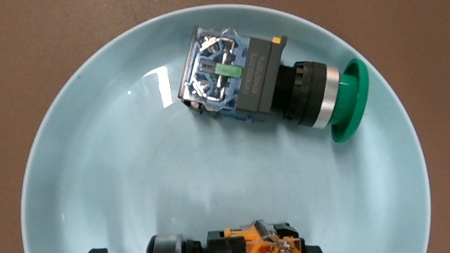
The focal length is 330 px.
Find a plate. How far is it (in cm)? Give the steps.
Location: (127, 167)
Endpoints: (25, 180), (420, 149)
Apparent size = √((420 - 25)² + (180 - 149)²) = 396 px
Physical size ≈ 18.0 cm
Depth = focal length × physical size / apparent size = 330 × 18.0 / 396 = 15.0 cm
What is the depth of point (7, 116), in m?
0.17
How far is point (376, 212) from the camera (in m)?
0.16
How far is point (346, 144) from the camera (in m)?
0.17
